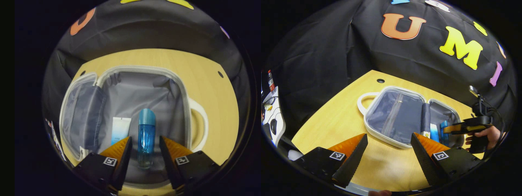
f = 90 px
Measure how far the spot at (116,154) and the spot at (168,139) are from each other. Answer in mm.

85

Measure how far the spot at (162,139) and the spot at (110,70) are from each other. Answer in mm.

219

Measure how far the spot at (93,46) and the spot at (89,48) are from each other. Answer in mm.

28

